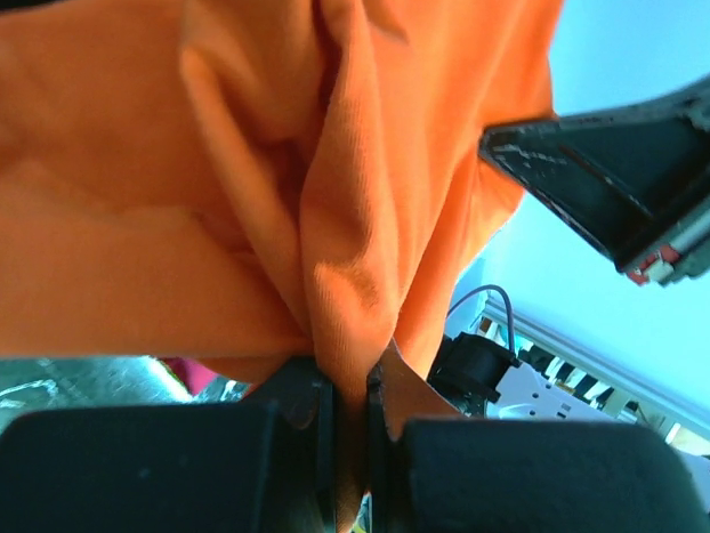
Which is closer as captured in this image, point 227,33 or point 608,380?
point 227,33

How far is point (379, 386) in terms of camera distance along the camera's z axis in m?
0.089

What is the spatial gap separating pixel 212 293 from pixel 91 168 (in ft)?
0.201

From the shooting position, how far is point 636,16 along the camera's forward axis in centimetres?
46.5

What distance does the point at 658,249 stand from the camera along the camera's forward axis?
17.6cm

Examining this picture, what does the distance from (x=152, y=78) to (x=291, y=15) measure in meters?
0.061

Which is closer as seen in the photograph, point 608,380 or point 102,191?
point 102,191

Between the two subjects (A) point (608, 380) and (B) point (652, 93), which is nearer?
(B) point (652, 93)

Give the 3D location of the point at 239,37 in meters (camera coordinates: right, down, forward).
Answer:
(-0.027, -0.053, 0.102)

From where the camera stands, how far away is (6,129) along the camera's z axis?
0.133 m

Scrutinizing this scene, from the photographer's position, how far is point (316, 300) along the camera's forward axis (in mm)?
89

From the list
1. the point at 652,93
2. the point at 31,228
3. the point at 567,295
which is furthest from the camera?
the point at 567,295

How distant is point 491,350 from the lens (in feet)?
1.599

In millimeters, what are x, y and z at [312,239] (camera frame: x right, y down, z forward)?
(-9, -6, 95)

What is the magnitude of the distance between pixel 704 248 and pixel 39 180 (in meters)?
0.233

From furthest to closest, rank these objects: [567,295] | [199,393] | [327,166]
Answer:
[567,295]
[199,393]
[327,166]

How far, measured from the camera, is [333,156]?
95mm

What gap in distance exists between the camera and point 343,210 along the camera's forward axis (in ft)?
0.313

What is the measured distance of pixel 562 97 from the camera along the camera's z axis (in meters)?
0.563

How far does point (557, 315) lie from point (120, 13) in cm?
81.8

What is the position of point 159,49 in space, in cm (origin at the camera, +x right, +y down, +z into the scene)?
(-6.0, -6.6, 13.5)

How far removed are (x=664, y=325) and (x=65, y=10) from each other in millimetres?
792

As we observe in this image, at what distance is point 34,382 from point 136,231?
158 millimetres
